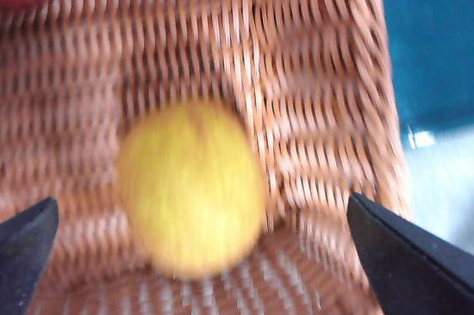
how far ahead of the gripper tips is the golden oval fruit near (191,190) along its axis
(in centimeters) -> The golden oval fruit near (191,190): 2.2 cm.
